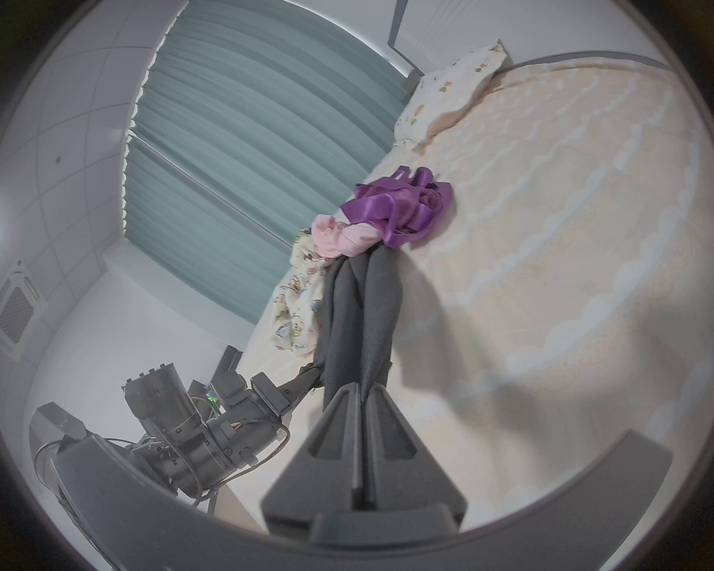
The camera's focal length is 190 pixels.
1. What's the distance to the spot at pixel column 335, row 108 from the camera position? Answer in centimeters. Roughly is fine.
That's 106cm.
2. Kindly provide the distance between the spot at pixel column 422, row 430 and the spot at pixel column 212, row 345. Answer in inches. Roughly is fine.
123in
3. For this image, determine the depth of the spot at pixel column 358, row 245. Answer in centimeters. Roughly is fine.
Depth: 28cm.
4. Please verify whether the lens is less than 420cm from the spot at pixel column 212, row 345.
yes
